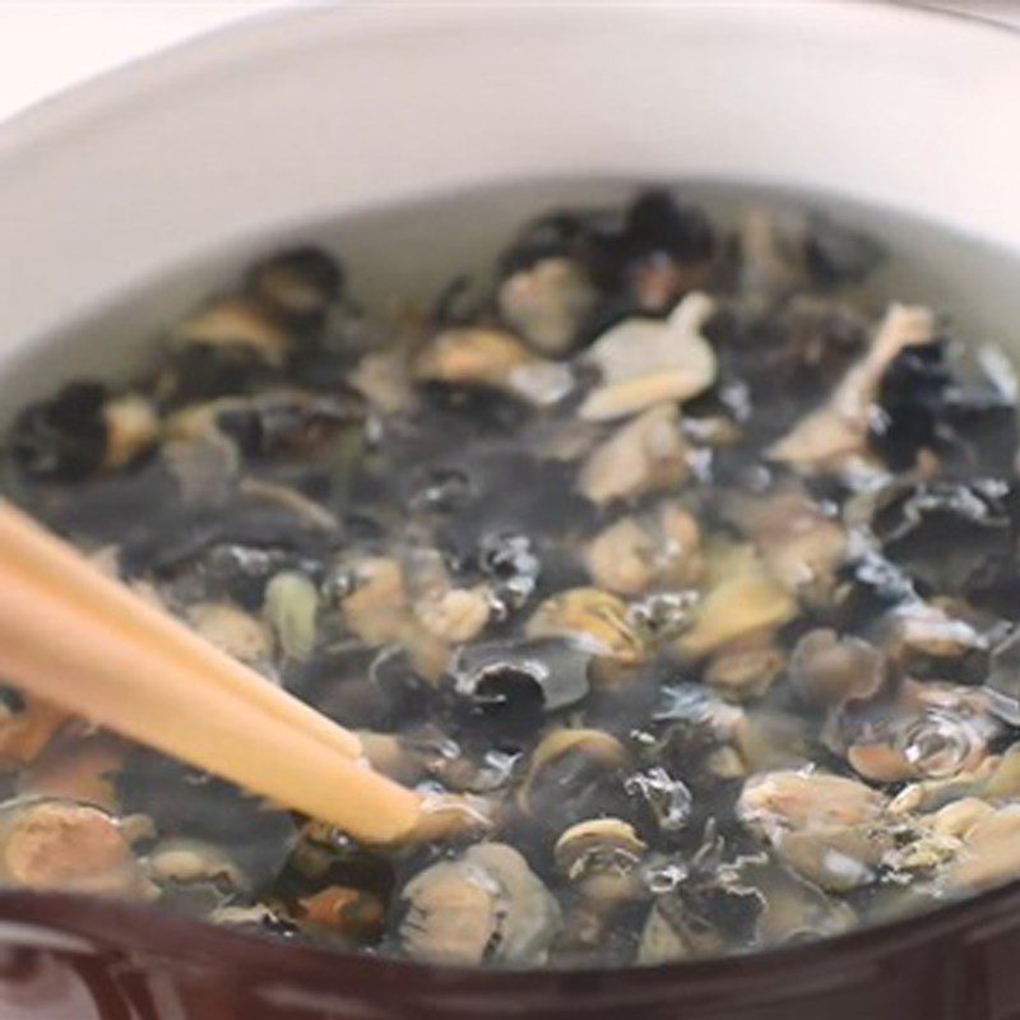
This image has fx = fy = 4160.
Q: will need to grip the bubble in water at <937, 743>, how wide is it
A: Roughly 1.1 cm.
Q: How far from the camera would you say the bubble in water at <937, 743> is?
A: I'd estimate 61.8 cm.
